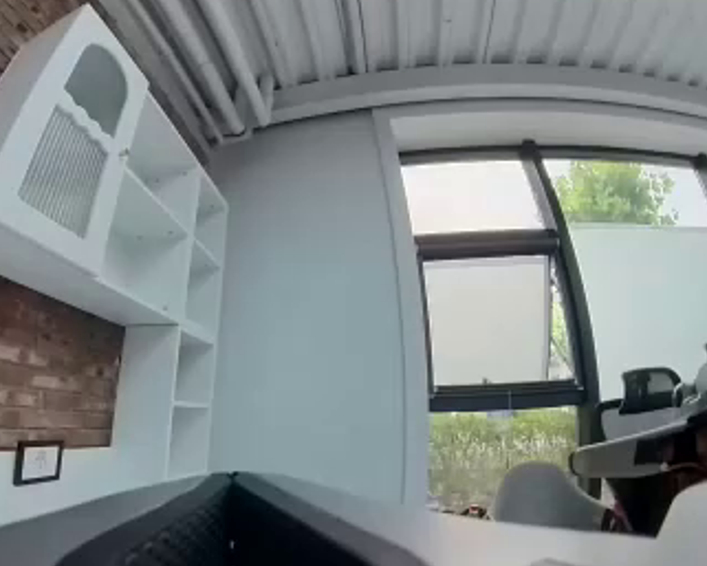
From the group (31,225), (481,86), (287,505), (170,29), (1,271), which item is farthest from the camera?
(481,86)

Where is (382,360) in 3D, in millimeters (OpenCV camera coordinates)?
(135, 339, 1503)

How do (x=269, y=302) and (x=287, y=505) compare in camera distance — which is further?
(x=269, y=302)

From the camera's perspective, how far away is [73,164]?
521 millimetres

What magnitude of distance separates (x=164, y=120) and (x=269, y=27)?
110.3cm

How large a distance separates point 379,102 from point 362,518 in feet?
7.427

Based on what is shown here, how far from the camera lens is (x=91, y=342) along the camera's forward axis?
852 millimetres

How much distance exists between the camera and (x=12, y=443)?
1.594 ft

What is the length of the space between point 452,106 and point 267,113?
44.56 inches

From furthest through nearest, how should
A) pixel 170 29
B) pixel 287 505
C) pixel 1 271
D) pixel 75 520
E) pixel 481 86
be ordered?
pixel 481 86
pixel 170 29
pixel 1 271
pixel 287 505
pixel 75 520

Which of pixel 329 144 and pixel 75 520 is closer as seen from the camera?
pixel 75 520

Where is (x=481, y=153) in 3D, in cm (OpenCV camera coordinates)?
(89.6, -87.1, 231.0)

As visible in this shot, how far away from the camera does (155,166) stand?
3.547ft

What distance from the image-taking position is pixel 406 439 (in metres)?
1.379

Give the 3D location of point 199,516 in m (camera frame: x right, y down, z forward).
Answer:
(-0.038, 0.066, 0.072)

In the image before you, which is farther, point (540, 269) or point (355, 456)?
point (540, 269)

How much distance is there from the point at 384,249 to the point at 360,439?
35.21 inches

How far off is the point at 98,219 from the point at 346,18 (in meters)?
1.814

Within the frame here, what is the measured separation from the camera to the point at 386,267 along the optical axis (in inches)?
65.65

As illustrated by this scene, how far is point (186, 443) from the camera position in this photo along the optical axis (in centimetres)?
104.4

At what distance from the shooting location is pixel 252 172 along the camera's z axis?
1904 millimetres

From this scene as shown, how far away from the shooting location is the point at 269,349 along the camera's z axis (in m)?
1.503

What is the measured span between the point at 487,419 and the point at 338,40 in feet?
7.541
